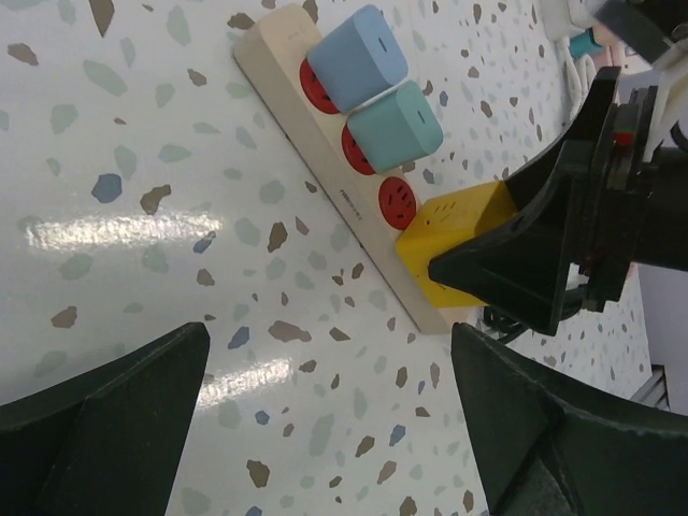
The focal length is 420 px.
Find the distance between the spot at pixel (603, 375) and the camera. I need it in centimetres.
Maybe 56.6 centimeters.
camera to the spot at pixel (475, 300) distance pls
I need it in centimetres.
Somewhere near 26.5 centimeters.
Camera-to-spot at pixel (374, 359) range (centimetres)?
Its depth is about 30.4 centimeters.
